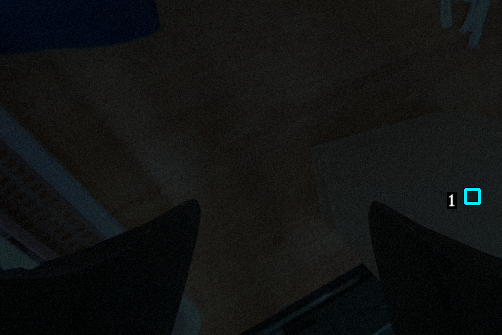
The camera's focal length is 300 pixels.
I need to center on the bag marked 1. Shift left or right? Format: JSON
{"value": "right"}
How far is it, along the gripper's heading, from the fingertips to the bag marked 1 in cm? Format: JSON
{"value_cm": 5.0}
